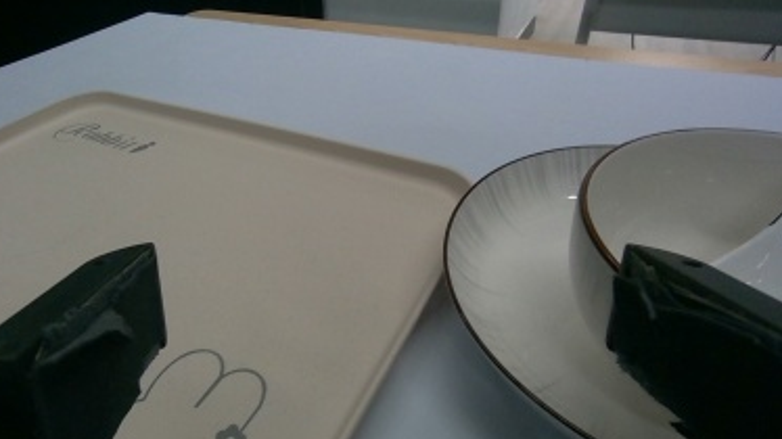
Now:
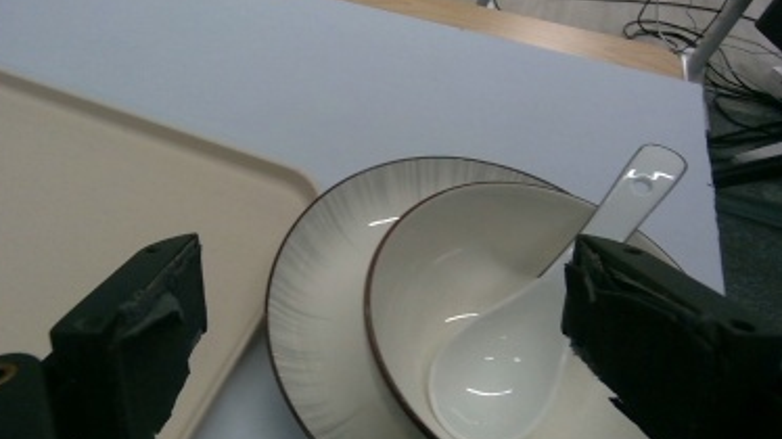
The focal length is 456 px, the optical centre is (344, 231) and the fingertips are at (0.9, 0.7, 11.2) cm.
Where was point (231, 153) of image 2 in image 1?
[378, 158]
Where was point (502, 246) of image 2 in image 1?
[703, 211]
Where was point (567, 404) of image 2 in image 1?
out of view
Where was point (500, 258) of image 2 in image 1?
[702, 225]
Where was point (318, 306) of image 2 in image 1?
[489, 282]
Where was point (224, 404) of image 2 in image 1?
[401, 375]
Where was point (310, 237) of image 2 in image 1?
[476, 217]
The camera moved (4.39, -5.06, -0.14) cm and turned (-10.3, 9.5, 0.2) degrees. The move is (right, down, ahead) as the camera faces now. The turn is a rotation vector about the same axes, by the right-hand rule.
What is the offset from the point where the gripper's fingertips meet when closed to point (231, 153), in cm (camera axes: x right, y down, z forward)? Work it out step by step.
Match in image 1: (378, 158)
Lens distortion: small
Corrected for the turn = (378, 158) rotated by (10.3, -9.5, -0.2) degrees = (301, 70)
Shift in y = 70 − 153 = -83 px
Pixels from centre = 70 − 231 = -161 px
Depth = (focal length × move down − pixels from centre × move ahead) / shift = (456 × (-5.06) − (-161) × (-0.14)) / (-83) = (-2307.36 − 22.54) / (-83) = -2329.9 / (-83) = 28.1 cm
Right of the camera = (x − centre x) × depth / focal length = (231 − 344) × 28.1 / 456 = -7.0 cm
Down from the camera = (y − centre y) × depth / focal length = (153 − 231) × 28.1 / 456 = -4.8 cm
From the fingertips = (right, down, depth) − fingertips = (-7.0, -4.8, 28.1) − (0.9, 0.7, 11.2) = (-7.9, -5.5, 16.9) cm
Would the fingertips close on that exact spot? no
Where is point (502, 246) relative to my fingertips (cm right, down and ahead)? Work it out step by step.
Match in image 1: (703, 211)
Lens distortion: small
Corrected for the turn = (703, 211) rotated by (10.3, -9.5, -0.2) degrees = (600, 133)
Shift in y = 133 − 246 = -113 px
Pixels from centre = 133 − 231 = -98 px
Depth = (focal length × move down − pixels from centre × move ahead) / shift = (456 × (-5.06) − (-98) × (-0.14)) / (-113) = (-2307.36 − 13.72) / (-113) = -2321.08 / (-113) = 20.5 cm
Right of the camera = (x − centre x) × depth / focal length = (502 − 344) × 20.5 / 456 = 7.1 cm
Down from the camera = (y − centre y) × depth / focal length = (246 − 231) × 20.5 / 456 = 0.7 cm
From the fingertips = (right, down, depth) − fingertips = (7.1, 0.7, 20.5) − (0.9, 0.7, 11.2) = (6.2, 0.0, 9.3) cm
Would the fingertips close on that exact spot? no
